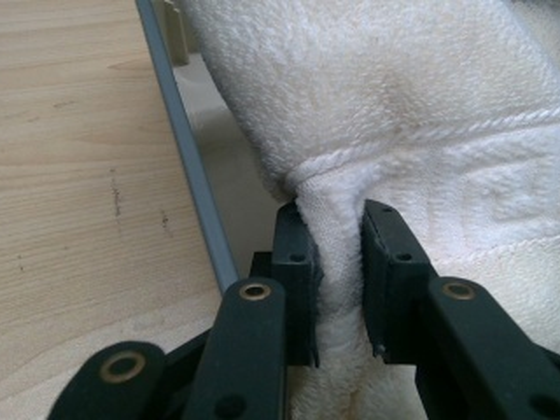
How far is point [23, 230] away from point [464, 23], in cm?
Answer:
roughly 19.8 cm
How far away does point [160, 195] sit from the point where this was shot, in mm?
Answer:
Looks like 197 mm.
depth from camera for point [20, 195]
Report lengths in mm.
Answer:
190 mm.
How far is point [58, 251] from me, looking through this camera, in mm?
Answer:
I'd say 177 mm.
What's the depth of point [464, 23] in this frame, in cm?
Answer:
10.5 cm.
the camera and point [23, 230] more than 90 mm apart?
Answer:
Yes
